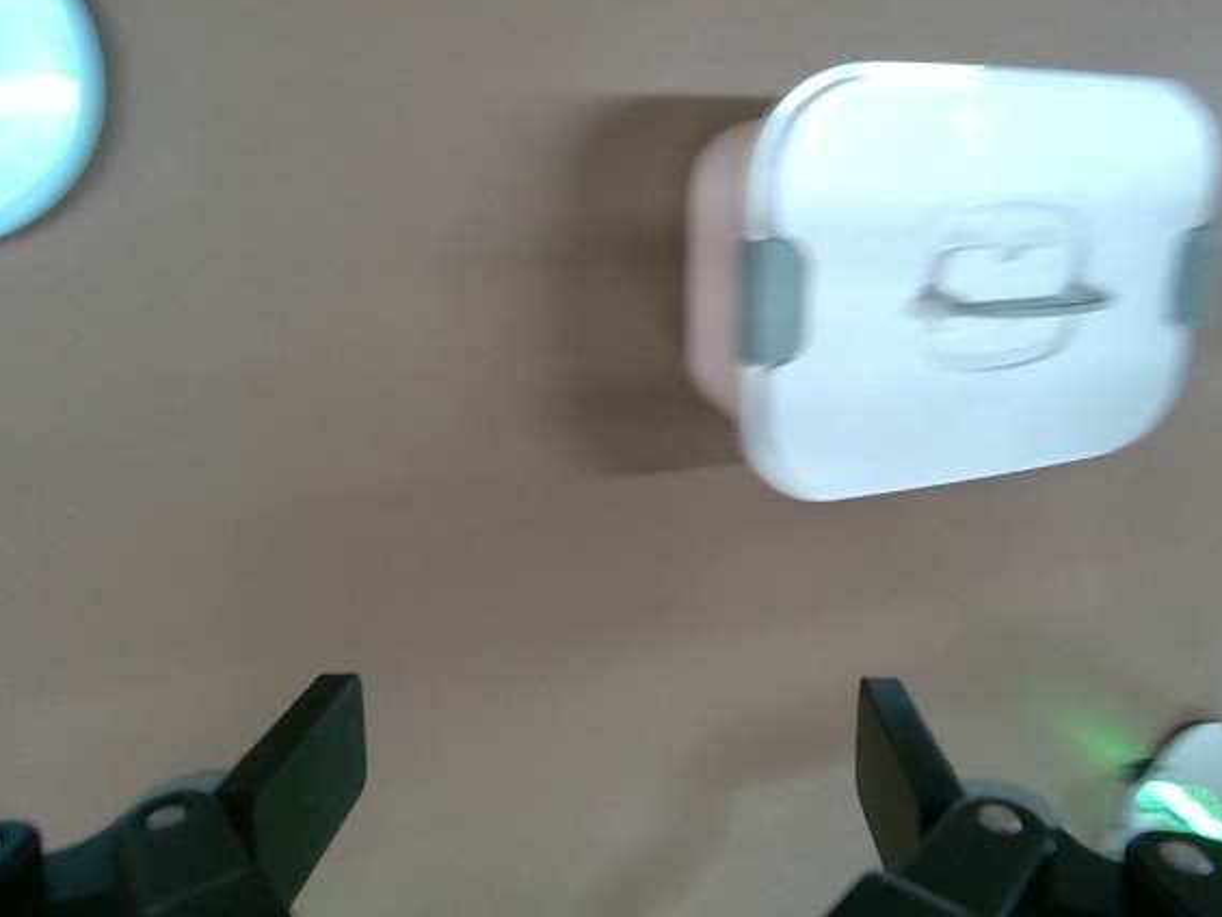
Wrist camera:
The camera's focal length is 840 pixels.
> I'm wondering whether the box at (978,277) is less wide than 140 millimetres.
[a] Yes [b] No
b
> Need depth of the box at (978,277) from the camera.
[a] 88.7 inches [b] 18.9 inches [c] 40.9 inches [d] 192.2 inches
b
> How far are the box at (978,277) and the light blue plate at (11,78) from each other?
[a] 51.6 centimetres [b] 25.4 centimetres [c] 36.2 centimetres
a
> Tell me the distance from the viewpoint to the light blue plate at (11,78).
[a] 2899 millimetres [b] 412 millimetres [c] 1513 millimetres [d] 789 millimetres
b
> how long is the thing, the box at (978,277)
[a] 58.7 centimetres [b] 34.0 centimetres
b
